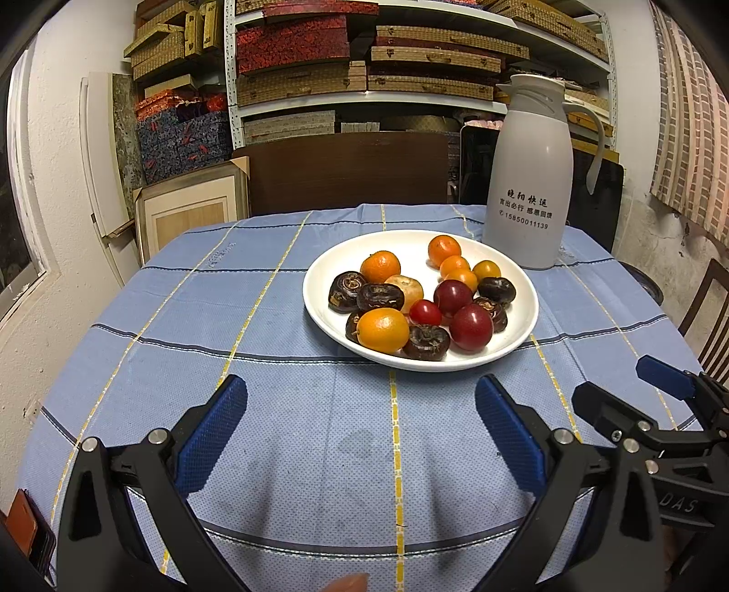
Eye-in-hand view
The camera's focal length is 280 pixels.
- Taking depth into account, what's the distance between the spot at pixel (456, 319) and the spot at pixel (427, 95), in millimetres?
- Around 1086 mm.
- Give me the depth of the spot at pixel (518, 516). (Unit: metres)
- The spot at pixel (518, 516) sits about 0.123 m away.
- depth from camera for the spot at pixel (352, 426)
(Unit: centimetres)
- Depth: 19.8 cm.
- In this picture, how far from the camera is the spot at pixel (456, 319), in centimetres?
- Somewhere near 23.0 cm.
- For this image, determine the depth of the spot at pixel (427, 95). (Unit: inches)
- 35.0 in from the camera.
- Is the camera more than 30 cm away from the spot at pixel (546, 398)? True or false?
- False
